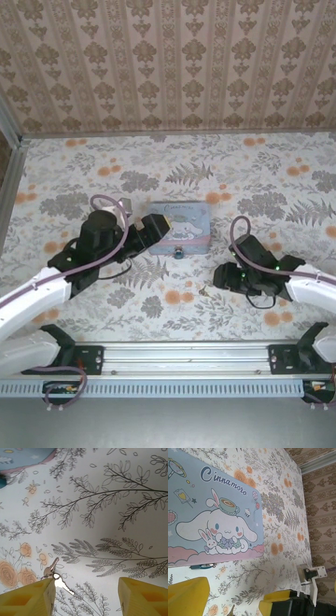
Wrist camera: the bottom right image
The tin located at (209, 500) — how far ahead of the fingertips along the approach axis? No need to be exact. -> 4 inches
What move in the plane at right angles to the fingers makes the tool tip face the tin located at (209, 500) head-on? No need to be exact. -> 3 inches to the left / 1 inch up
